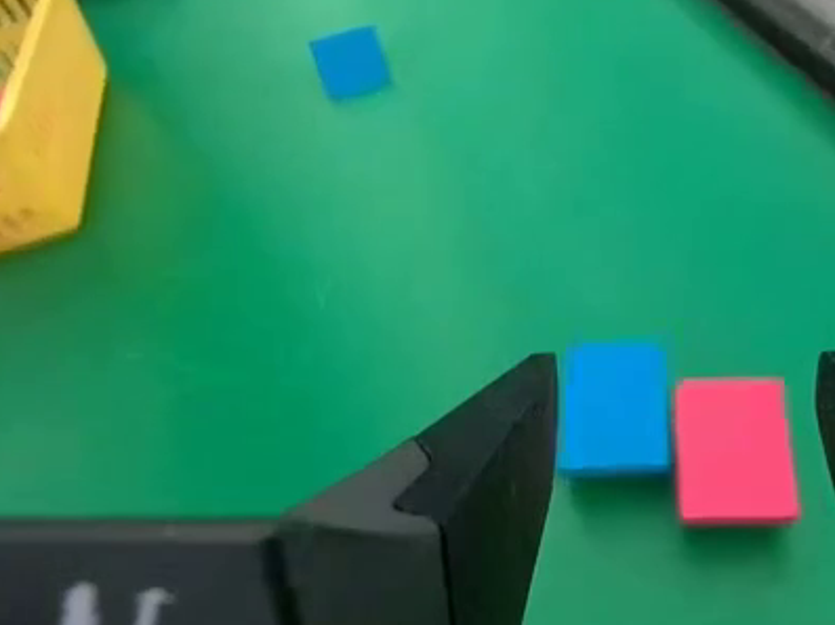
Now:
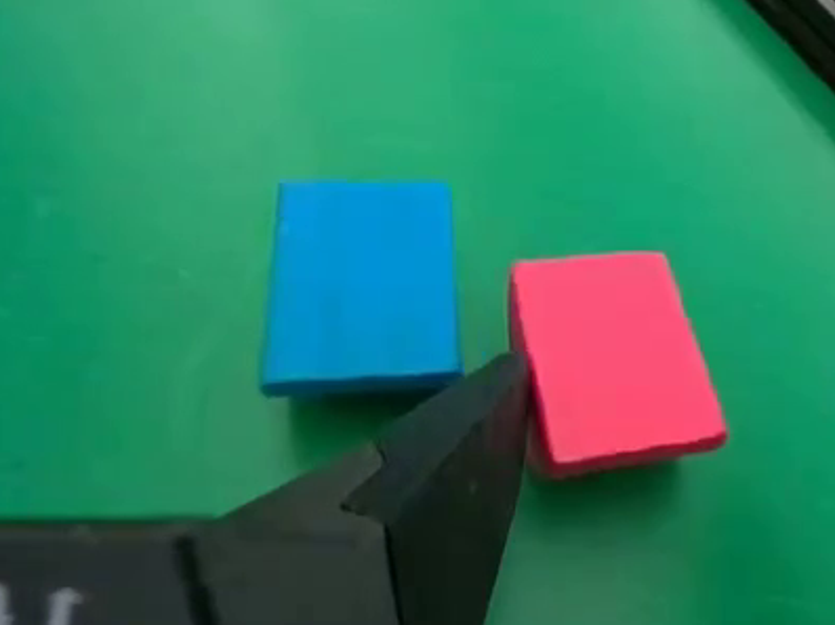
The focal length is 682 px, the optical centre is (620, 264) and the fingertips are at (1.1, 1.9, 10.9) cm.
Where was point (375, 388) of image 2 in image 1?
[620, 473]
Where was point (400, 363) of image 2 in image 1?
[633, 457]
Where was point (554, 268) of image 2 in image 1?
[702, 387]
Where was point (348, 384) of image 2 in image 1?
[605, 470]
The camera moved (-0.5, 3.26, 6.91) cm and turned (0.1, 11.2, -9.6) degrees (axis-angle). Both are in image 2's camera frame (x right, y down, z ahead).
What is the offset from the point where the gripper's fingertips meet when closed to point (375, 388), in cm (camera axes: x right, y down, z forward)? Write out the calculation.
Same point in image 1: (620, 473)
Lens distortion: small
Without the rotation = (620, 473) rotated by (-0.1, -11.2, 9.6) degrees = (449, 465)
Parallax in y = 465 - 388 = 77 px
Pixels from centre = 465 - 264 = 201 px
Depth = (focal length · move down - pixels from centre · move ahead) / parallax = (682 · 3.26 - 201 · 6.91) / 77 = (2223.32 - 1388.91) / 77 = 834.41 / 77 = 10.8 cm
Right of the camera = (x - centre x) · depth / focal length = (375 - 620) · 10.8 / 682 = -3.9 cm
Down from the camera = (y - centre y) · depth / focal length = (388 - 264) · 10.8 / 682 = 2.0 cm
From the fingertips = (right, down, depth) - fingertips = (-3.9, 2.0, 10.8) - (1.1, 1.9, 10.9) = (-5.0, 0.1, -0.1) cm
Would the fingertips close on that exact spot? maybe
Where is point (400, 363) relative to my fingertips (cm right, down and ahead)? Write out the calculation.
Same point in image 1: (633, 457)
Lens distortion: small
Without the rotation = (633, 457) rotated by (-0.1, -11.2, 9.6) degrees = (466, 450)
Parallax in y = 450 - 363 = 87 px
Pixels from centre = 450 - 264 = 186 px
Depth = (focal length · move down - pixels from centre · move ahead) / parallax = (682 · 3.26 - 186 · 6.91) / 87 = (2223.32 - 1285.26) / 87 = 938.06 / 87 = 10.8 cm
Right of the camera = (x - centre x) · depth / focal length = (400 - 620) · 10.8 / 682 = -3.5 cm
Down from the camera = (y - centre y) · depth / focal length = (363 - 264) · 10.8 / 682 = 1.6 cm
From the fingertips = (right, down, depth) - fingertips = (-3.5, 1.6, 10.8) - (1.1, 1.9, 10.9) = (-4.6, -0.3, -0.1) cm
Would the fingertips close on that exact spot? maybe
